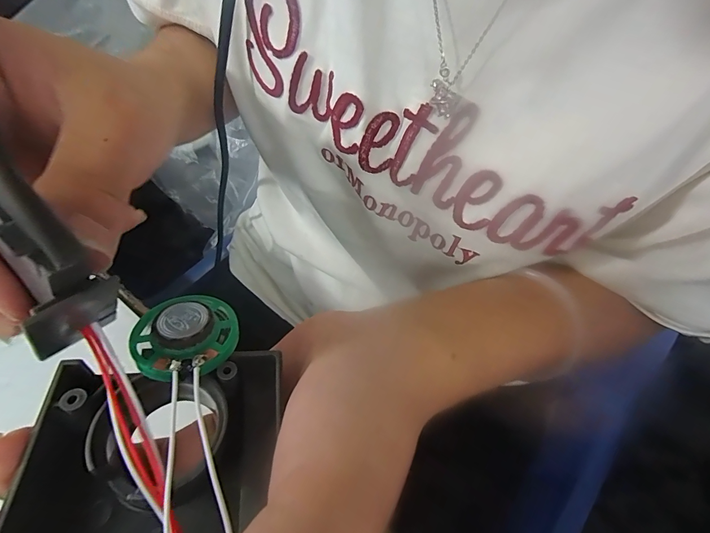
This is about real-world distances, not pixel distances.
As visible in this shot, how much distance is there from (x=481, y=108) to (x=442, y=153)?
25 millimetres

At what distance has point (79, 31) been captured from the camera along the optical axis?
485 millimetres

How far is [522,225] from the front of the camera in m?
0.158

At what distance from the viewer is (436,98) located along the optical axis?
0.500 feet

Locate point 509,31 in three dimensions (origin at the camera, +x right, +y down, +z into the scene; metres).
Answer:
(0.057, -0.086, 0.128)

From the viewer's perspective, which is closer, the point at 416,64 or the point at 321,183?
the point at 416,64

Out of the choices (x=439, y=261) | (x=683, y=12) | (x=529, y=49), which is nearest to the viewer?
(x=683, y=12)

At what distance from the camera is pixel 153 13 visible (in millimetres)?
227

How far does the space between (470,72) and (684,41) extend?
0.215ft

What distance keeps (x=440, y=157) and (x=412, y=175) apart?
0.016 meters

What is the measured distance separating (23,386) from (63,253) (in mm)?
145

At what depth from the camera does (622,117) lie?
12.2cm

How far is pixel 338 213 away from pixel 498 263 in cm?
10.2

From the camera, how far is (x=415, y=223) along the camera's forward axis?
7.55 inches

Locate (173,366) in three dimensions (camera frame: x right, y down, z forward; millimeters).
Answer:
(-46, 25, 89)

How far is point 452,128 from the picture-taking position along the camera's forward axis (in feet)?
0.520

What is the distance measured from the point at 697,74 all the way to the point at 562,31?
0.138 ft

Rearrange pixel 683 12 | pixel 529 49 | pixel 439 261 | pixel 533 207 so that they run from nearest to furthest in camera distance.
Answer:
pixel 683 12 → pixel 529 49 → pixel 533 207 → pixel 439 261

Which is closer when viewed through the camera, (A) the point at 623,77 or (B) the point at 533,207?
(A) the point at 623,77

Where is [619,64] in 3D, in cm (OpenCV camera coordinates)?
(8.8, -6.7, 11.6)

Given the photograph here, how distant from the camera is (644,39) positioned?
0.364ft

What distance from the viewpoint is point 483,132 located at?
152mm
